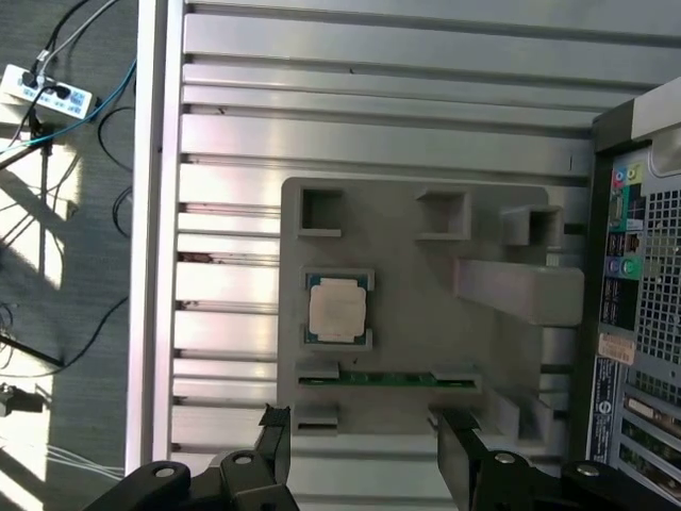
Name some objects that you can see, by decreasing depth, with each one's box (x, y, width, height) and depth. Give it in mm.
white power strip: [0, 65, 95, 54], 1110 mm
green RAM stick: [299, 372, 177, 17], 328 mm

